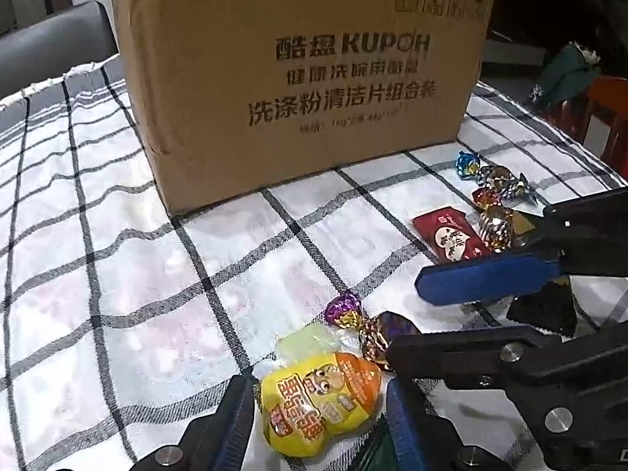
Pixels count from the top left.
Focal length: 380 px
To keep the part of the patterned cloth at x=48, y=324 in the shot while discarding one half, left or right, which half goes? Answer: Right.
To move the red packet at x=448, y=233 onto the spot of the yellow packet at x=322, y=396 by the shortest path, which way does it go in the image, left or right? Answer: Left.
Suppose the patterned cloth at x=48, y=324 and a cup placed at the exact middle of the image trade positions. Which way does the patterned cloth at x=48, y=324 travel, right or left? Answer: Right.
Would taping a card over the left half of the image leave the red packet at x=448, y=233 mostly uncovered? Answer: Yes.
